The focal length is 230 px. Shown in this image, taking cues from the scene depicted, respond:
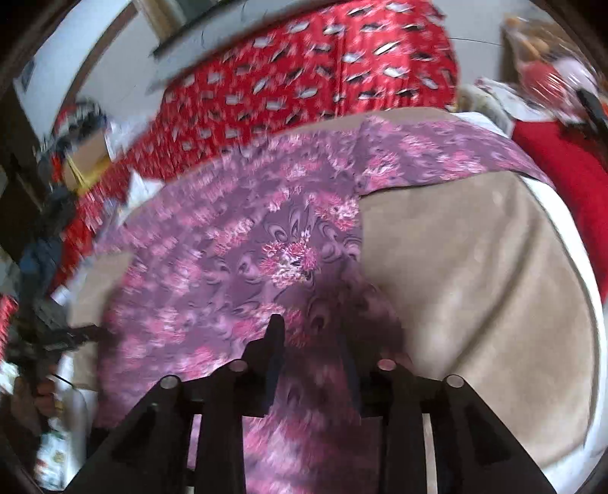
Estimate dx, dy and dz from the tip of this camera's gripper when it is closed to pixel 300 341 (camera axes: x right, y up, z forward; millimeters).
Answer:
(-7, -25, 41)

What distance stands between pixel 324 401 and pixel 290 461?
0.054 m

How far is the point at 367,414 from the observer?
2.65 inches

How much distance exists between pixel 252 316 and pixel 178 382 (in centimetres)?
13.2

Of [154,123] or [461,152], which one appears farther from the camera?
[154,123]

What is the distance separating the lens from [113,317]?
25.8 cm

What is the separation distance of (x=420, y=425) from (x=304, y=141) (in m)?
0.416

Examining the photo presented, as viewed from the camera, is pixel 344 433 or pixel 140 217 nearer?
pixel 344 433

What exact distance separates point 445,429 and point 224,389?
0.237 feet

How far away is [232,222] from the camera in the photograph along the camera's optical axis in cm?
28.0

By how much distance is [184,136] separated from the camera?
0.542 meters

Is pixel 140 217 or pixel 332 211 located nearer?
pixel 332 211

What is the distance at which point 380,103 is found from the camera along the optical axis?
1.386ft

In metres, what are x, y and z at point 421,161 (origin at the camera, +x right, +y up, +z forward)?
(0.135, 0.118, 0.239)

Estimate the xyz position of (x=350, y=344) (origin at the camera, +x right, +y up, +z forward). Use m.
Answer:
(0.018, -0.036, 0.094)

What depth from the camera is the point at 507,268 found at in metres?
0.139

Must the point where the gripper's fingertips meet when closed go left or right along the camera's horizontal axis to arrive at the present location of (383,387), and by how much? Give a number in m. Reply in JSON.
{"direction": "right", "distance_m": 0.025}

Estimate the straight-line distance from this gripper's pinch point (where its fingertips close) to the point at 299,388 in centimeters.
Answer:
5.6

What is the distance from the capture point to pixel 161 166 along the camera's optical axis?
62.9cm

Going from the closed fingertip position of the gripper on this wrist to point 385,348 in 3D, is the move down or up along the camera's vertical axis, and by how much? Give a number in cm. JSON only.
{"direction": "down", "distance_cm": 2.5}

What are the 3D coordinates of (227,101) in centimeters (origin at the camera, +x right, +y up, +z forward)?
(-20.1, 39.3, 45.9)

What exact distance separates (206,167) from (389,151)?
38.3 centimetres

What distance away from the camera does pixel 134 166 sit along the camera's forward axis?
2.075 ft

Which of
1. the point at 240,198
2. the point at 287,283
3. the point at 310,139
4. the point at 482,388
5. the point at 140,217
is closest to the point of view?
the point at 482,388

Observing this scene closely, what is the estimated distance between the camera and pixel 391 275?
0.601 feet

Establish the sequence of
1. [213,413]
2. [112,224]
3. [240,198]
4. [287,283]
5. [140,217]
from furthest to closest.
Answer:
[112,224]
[140,217]
[240,198]
[287,283]
[213,413]

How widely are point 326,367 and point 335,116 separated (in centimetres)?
51.7
